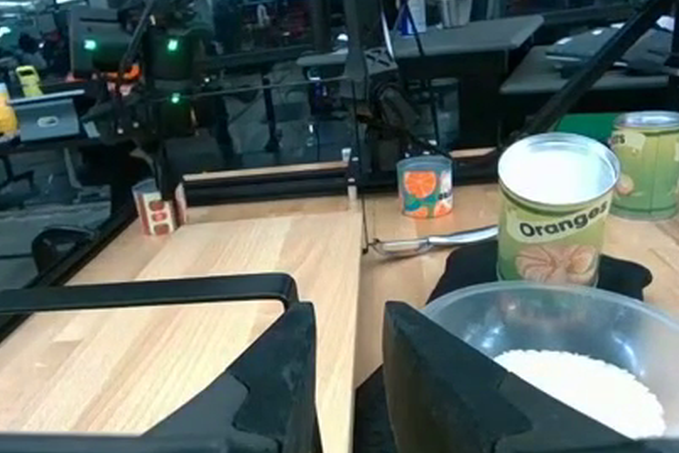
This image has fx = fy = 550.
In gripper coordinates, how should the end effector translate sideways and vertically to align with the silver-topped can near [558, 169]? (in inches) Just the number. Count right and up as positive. (5.9, -1.0)
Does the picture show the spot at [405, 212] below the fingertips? no
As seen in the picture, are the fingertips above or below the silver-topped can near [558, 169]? below
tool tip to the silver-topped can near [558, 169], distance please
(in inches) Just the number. 10.8
